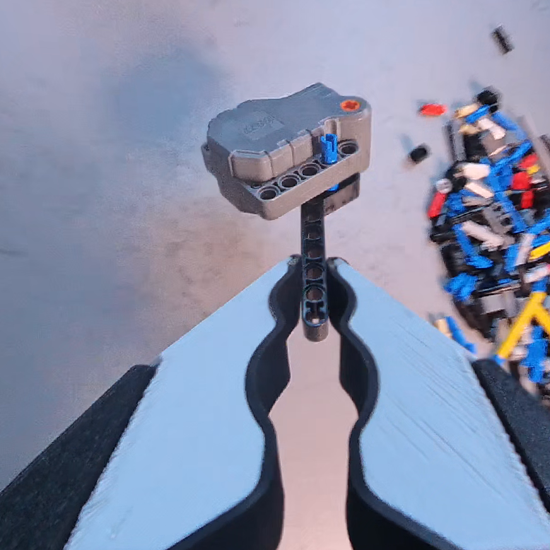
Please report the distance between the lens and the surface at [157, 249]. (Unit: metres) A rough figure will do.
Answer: Close to 0.19 metres.
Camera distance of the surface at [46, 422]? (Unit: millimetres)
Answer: That's 158 millimetres.
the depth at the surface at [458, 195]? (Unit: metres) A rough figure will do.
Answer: 0.26 metres.
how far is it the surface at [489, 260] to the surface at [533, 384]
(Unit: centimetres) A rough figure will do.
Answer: approx 7 centimetres
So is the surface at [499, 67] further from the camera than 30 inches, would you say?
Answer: Nope.
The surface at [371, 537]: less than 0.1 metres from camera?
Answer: Yep.
